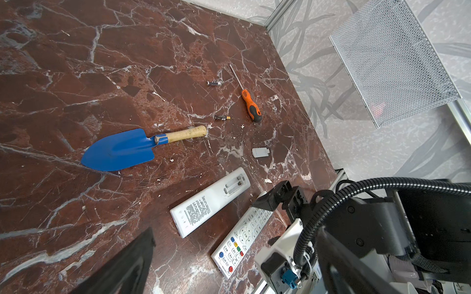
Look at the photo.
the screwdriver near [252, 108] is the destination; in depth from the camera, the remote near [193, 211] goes farther
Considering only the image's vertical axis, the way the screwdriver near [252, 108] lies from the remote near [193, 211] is up.
